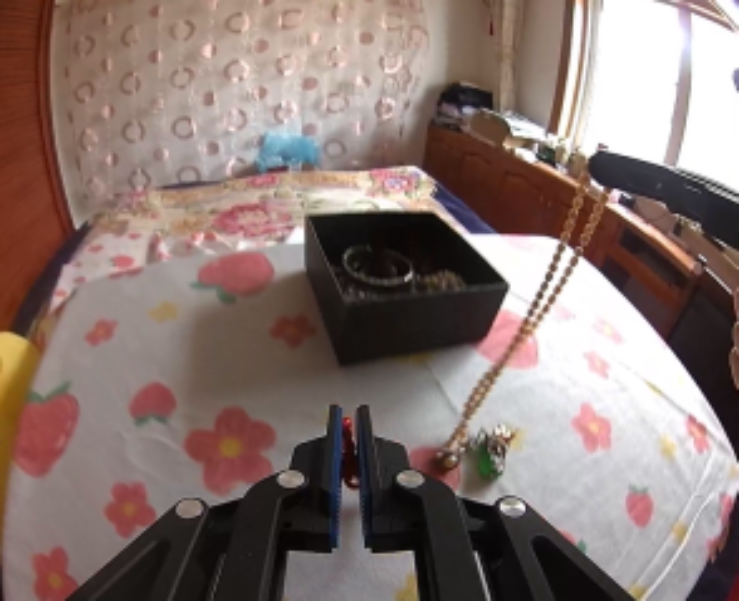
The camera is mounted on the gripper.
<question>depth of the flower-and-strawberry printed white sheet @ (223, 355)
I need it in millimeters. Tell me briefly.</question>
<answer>The flower-and-strawberry printed white sheet @ (223, 355) sits about 215 millimetres away.</answer>
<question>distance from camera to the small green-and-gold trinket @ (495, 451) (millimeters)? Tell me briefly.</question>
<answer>Estimated at 176 millimetres.</answer>
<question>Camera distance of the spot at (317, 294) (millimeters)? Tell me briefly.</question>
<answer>It's roughly 265 millimetres from the lens.</answer>
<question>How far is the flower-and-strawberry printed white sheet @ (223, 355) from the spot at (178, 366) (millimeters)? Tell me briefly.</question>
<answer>Estimated: 35 millimetres.</answer>
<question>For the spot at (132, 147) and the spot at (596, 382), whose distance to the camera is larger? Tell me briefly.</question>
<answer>The spot at (132, 147) is more distant.</answer>
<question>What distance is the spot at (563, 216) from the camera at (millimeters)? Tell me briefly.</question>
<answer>I'd estimate 1282 millimetres.</answer>
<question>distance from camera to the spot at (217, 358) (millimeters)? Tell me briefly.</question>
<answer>Approximately 212 millimetres.</answer>
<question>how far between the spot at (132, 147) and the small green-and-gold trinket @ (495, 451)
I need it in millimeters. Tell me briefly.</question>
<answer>Roughly 2187 millimetres in a straight line.</answer>
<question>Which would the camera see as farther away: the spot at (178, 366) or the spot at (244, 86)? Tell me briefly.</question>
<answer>The spot at (244, 86) is more distant.</answer>
